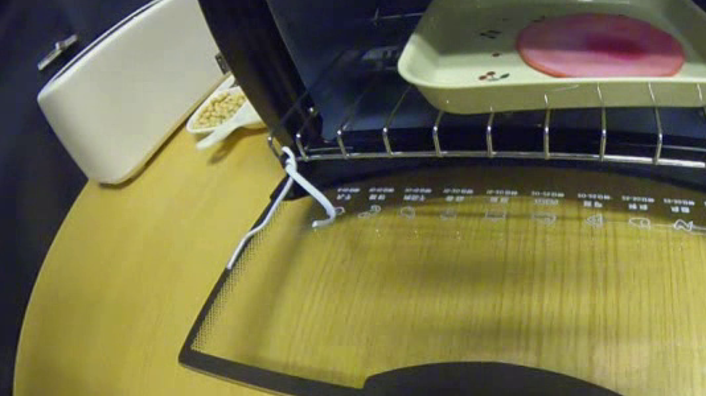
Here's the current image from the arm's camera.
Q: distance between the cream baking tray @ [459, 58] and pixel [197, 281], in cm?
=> 21.5
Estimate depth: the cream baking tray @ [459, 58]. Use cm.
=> 19.0
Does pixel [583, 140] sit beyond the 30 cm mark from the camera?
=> no
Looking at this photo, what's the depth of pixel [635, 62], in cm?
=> 15.0
